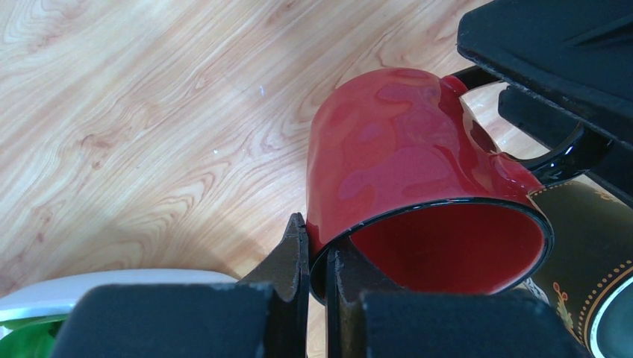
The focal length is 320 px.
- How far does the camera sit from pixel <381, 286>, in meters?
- Approx. 0.074 meters
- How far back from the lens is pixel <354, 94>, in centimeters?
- Approx. 13.5 centimeters
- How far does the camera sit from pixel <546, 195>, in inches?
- Approx. 10.8 inches
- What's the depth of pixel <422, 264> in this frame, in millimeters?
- Approx. 154 millimeters
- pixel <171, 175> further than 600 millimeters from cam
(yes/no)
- No
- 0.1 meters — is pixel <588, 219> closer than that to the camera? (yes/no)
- No
